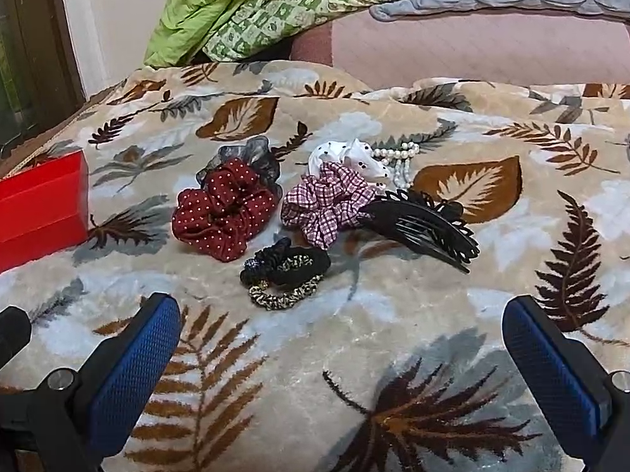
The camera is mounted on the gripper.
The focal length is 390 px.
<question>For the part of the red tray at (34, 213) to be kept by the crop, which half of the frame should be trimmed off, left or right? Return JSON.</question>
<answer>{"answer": "right"}</answer>
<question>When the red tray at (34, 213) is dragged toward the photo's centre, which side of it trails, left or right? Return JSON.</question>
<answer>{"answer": "left"}</answer>
